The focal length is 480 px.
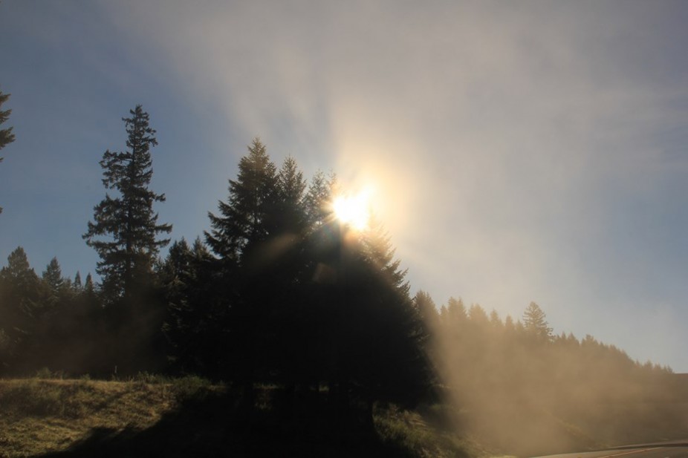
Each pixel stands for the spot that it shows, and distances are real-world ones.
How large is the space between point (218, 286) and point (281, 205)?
5.38m

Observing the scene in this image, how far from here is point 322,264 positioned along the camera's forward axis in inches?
1061

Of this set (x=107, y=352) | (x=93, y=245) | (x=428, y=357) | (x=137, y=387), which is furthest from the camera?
(x=107, y=352)

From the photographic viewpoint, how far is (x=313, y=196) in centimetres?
3005

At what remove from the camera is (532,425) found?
157 ft

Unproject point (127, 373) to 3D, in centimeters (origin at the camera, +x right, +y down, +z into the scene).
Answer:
(-1661, 1111, 3656)

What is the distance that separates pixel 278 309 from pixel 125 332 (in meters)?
20.6

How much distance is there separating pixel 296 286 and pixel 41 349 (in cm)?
3741

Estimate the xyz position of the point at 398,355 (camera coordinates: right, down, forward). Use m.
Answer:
(3.04, 7.06, 26.50)

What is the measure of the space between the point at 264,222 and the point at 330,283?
504 cm

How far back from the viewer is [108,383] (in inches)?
814

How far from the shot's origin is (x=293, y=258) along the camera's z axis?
25125 millimetres

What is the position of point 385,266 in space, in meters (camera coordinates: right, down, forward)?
(2.62, 2.37, 29.80)

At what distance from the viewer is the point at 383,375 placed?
26219mm

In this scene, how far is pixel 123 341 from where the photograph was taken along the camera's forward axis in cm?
3784

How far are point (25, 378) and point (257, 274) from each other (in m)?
10.6

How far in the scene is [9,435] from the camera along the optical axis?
44.2 feet

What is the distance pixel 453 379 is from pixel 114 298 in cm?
4167

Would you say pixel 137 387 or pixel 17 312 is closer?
pixel 137 387

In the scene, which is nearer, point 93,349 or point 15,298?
point 93,349

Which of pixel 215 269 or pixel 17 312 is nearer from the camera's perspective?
pixel 215 269

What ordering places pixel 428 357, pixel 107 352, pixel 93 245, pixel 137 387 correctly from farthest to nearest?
pixel 107 352 > pixel 93 245 > pixel 428 357 > pixel 137 387

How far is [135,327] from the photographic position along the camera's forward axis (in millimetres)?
39375
